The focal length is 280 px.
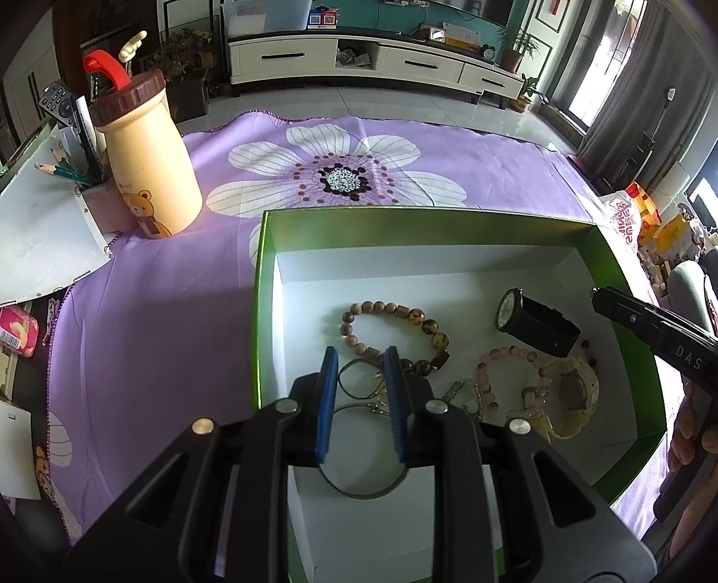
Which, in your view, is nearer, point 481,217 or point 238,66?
point 481,217

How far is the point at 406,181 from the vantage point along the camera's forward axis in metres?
0.271

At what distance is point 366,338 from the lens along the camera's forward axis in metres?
0.178

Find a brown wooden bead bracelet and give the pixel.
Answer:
(395, 332)

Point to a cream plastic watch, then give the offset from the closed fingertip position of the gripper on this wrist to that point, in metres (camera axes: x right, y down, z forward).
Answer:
[574,395], offset (0.163, 0.049, 0.018)

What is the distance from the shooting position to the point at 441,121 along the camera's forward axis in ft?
4.304

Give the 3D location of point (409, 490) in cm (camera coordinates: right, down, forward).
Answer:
(3.0, 12.5, 13.1)

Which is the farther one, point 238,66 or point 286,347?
point 238,66

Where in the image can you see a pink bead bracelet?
(489,372)

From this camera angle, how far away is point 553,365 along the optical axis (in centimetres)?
15.8

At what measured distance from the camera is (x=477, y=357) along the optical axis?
0.181 meters

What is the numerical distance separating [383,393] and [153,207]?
0.728 ft

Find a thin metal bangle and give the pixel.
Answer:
(363, 489)

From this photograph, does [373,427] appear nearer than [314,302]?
Yes

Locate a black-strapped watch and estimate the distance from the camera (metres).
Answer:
(538, 323), 0.157 metres

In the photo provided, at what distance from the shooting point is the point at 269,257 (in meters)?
0.137

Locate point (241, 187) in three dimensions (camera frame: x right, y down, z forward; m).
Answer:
(-0.115, -0.094, 0.240)

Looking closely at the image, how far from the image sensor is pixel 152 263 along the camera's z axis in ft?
0.607

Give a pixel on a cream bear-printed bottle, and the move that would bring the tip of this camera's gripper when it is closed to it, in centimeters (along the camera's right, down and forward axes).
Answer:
(148, 166), offset (-15.4, -12.1, 1.4)

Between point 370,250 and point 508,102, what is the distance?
8.168 ft

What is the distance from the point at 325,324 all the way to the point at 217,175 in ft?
0.658

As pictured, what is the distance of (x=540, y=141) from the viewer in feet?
5.072

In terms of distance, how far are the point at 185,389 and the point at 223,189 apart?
0.187 meters
